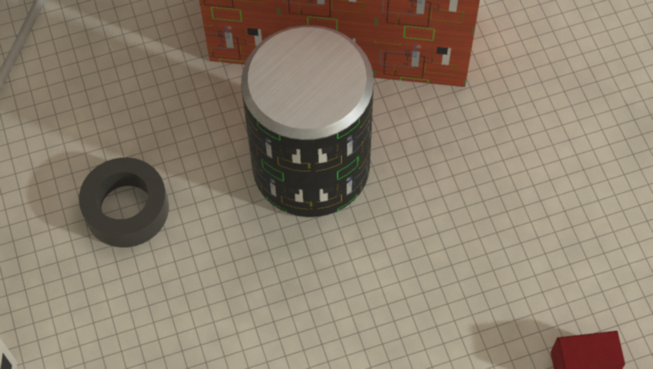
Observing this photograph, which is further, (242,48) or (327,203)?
(242,48)

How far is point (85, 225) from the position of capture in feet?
2.597

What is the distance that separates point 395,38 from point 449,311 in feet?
0.564

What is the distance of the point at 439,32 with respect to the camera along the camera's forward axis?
2.557 feet

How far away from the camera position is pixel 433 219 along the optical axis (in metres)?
0.791

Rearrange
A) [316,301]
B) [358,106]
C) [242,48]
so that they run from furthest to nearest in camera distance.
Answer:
1. [242,48]
2. [316,301]
3. [358,106]

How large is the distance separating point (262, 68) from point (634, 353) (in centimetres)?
27.4

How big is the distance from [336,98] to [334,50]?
3.1 centimetres

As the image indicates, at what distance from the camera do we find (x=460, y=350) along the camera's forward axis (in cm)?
75.3

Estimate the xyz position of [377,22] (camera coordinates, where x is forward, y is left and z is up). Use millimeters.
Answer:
(778, -31, 99)

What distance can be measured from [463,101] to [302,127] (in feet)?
0.554

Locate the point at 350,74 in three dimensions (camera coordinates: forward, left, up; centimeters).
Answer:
(71.0, -1.3, 6.1)

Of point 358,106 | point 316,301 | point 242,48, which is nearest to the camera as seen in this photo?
point 358,106

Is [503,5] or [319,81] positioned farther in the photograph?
[503,5]

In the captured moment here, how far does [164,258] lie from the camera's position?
78.1 cm

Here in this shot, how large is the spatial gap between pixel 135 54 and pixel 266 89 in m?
0.173

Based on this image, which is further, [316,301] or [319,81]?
[316,301]

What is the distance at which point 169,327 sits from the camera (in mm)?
761

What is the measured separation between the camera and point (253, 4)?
777mm

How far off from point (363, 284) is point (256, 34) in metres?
0.172

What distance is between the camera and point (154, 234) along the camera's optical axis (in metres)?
0.786

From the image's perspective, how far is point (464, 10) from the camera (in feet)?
2.477

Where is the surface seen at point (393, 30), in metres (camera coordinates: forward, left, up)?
(0.783, -0.041, 0.095)
